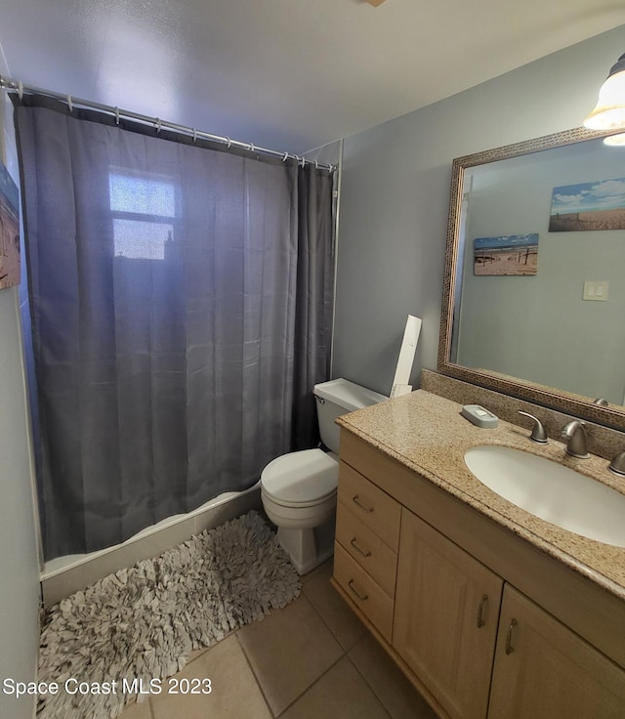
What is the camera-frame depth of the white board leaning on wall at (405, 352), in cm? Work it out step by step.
Opposite edges: (416, 317), (399, 396)
True size parallel to the image plane ≈ 37.9 cm
Size in pixels = √((416 - 399)² + (396 - 317)²) = 81 px
Focal length ≈ 340 px
Depth = focal length × true size / size in pixels = 340 × 37.9 / 81 = 159.1 cm
